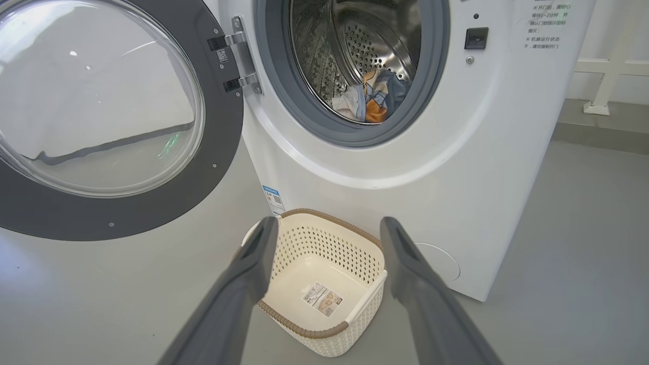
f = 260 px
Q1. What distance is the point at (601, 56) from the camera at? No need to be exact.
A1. 30 inches.

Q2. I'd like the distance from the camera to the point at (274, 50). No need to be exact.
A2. 18 inches.

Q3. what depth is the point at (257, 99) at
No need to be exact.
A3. 21 inches.

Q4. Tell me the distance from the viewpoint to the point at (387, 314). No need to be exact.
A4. 19 inches.

